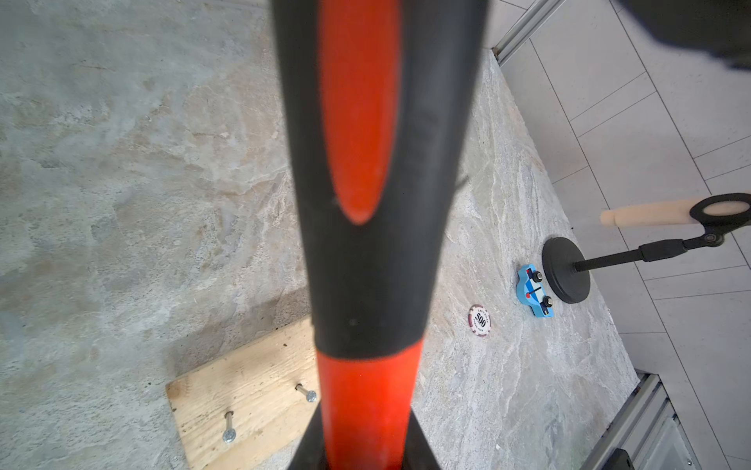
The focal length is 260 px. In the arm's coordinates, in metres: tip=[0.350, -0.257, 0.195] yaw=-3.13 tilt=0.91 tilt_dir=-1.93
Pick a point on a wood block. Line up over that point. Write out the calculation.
Wood block: at (244, 390)
Spot straight below the gripper: (292, 371)
Offset right in the picture ~ -0.034 m
Offset up in the picture ~ -0.011 m
Picture right, in the arm's axes = (cos(yaw), sin(yaw)) = (cos(-3.13), sin(-3.13)) = (-1.000, -0.012)
Picture up, in the arm's axes = (-sin(yaw), cos(yaw)) = (0.012, -1.000)
Move = offset right * picture right + offset up * picture up = -0.034 * (-1.000, -0.012) + (-0.011) * (0.012, -1.000) = (0.034, 0.011) m
Goal = tip + move = (0.350, -0.257) + (0.034, 0.011) = (0.384, -0.246) m
Length of the move = sqrt(0.034**2 + 0.011**2) = 0.036 m
Lined up already (within 0.02 m)? 0.036 >= 0.02, so no
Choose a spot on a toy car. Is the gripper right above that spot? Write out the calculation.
Toy car: at (532, 291)
Spot straight below the gripper: (292, 371)
Offset right in the picture ~ 0.355 m
Offset up in the picture ~ 0.091 m
Picture right, in the arm's axes = (cos(yaw), sin(yaw)) = (cos(-3.13), sin(-3.13)) = (-1.000, -0.012)
Picture up, in the arm's axes = (-sin(yaw), cos(yaw)) = (0.012, -1.000)
Move = offset right * picture right + offset up * picture up = 0.355 * (-1.000, -0.012) + 0.091 * (0.012, -1.000) = (-0.354, -0.095) m
Goal = tip + move = (0.350, -0.257) + (-0.354, -0.095) = (-0.004, -0.352) m
Length of the move = sqrt((-0.354)**2 + (-0.095)**2) = 0.367 m
Lined up (within 0.02 m)? 0.367 >= 0.02, so no
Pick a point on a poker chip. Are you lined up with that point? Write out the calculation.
Poker chip: at (478, 321)
Spot straight below the gripper: (292, 371)
Offset right in the picture ~ 0.252 m
Offset up in the picture ~ 0.048 m
Picture right, in the arm's axes = (cos(yaw), sin(yaw)) = (cos(-3.13), sin(-3.13)) = (-1.000, -0.012)
Picture up, in the arm's axes = (-sin(yaw), cos(yaw)) = (0.012, -1.000)
Move = offset right * picture right + offset up * picture up = 0.252 * (-1.000, -0.012) + 0.048 * (0.012, -1.000) = (-0.251, -0.051) m
Goal = tip + move = (0.350, -0.257) + (-0.251, -0.051) = (0.099, -0.308) m
Length of the move = sqrt((-0.251)**2 + (-0.051)**2) = 0.256 m
Lined up (within 0.02 m)? 0.256 >= 0.02, so no
